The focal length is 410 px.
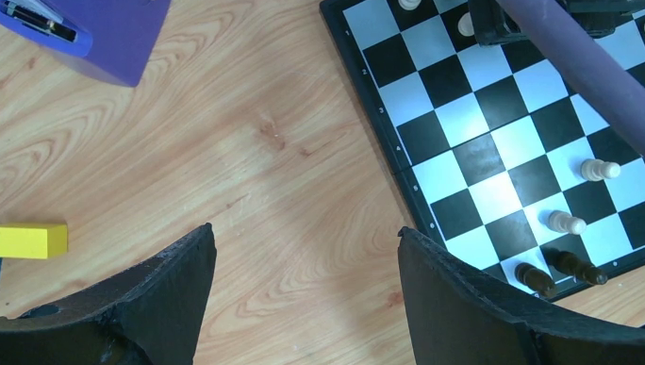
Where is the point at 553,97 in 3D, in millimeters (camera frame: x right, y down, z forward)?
(172, -63, 309)

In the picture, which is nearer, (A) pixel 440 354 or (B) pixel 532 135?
(A) pixel 440 354

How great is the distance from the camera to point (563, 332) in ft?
0.200

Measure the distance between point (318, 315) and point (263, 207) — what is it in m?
0.101

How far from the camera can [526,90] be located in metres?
0.309

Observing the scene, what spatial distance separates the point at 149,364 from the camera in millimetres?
86

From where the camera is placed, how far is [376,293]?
337 mm

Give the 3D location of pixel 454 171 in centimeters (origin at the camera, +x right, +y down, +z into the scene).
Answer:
(10.1, -0.9, 31.4)

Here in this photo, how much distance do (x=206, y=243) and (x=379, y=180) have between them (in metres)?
0.217

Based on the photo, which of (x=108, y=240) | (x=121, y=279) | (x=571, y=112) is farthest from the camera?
(x=108, y=240)

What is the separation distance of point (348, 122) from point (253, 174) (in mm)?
88

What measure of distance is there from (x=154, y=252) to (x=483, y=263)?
26.7cm

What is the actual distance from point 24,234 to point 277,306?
0.691 feet

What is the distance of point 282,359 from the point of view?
0.341 metres

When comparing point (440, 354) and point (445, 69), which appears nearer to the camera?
point (440, 354)

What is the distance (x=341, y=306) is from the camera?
338mm

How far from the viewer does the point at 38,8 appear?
9.64 inches

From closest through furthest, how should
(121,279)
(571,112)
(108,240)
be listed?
(121,279) < (571,112) < (108,240)

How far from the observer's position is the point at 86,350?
0.200 ft

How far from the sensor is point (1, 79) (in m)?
0.334

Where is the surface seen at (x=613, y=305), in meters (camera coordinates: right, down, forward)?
(0.235, 0.099, 0.333)

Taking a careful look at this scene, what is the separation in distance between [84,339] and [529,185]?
1.046 feet

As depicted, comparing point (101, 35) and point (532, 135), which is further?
point (532, 135)
